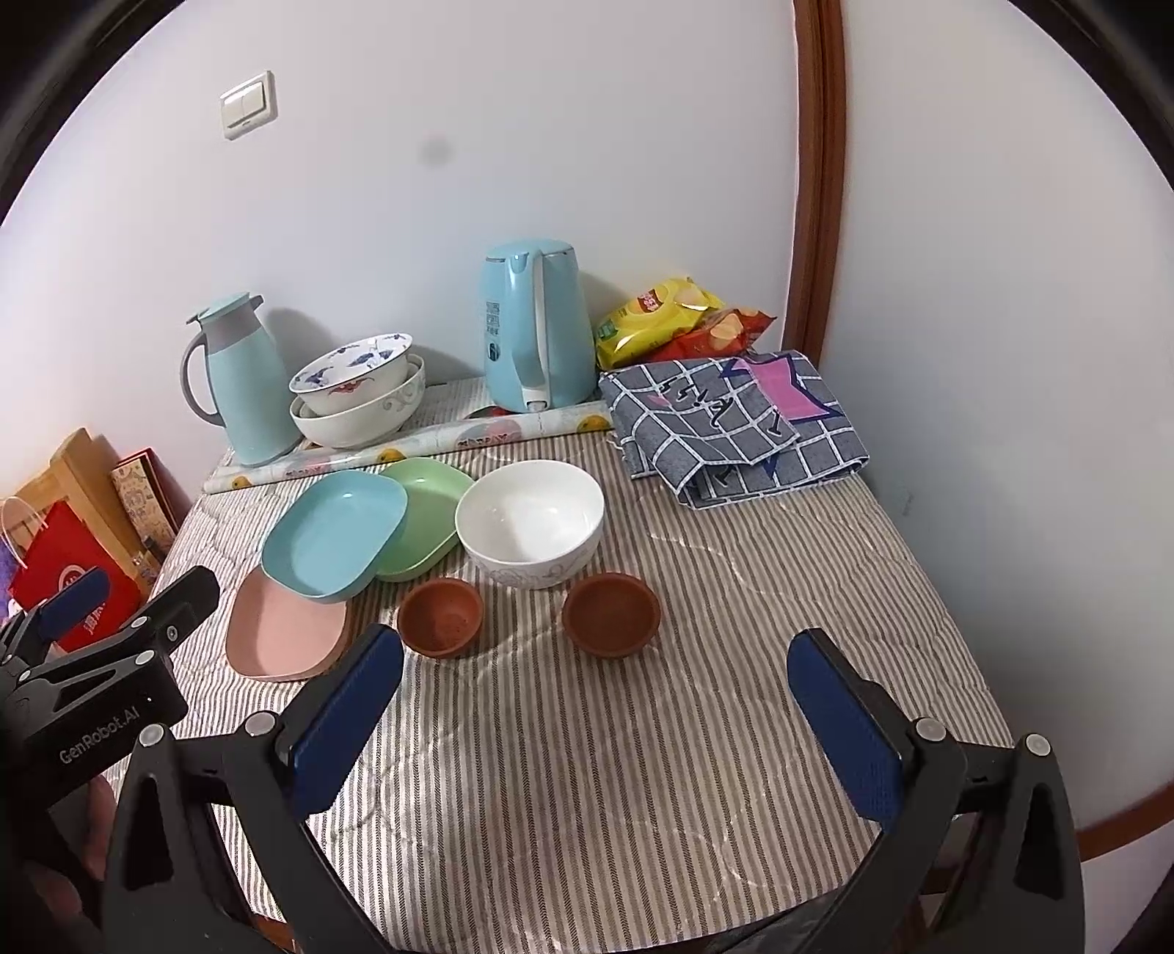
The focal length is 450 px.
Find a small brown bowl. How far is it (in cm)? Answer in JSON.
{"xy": [609, 610], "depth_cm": 33.8}
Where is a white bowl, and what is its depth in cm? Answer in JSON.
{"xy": [532, 518], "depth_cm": 40.9}
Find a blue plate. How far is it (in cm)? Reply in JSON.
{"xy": [323, 551], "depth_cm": 37.0}
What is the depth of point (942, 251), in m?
0.342
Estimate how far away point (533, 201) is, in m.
0.506
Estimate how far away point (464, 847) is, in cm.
22.1
